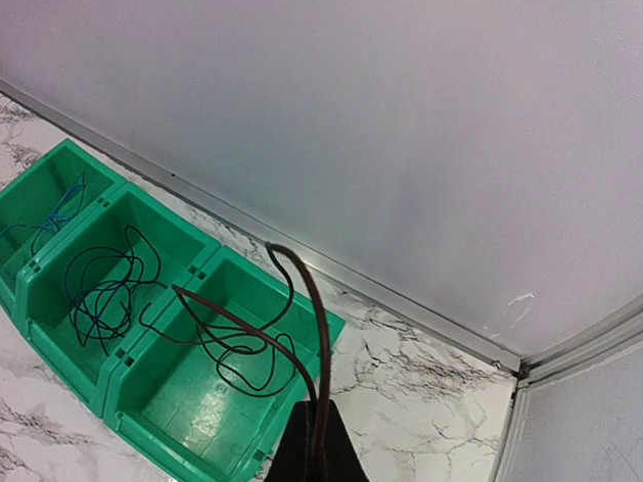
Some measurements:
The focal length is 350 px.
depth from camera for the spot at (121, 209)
Approximately 30.0 cm

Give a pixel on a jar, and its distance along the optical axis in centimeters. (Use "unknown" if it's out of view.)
unknown

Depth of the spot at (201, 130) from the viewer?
Approximately 34.7 cm

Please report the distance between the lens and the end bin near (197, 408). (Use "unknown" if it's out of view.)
Approximately 27.6 cm

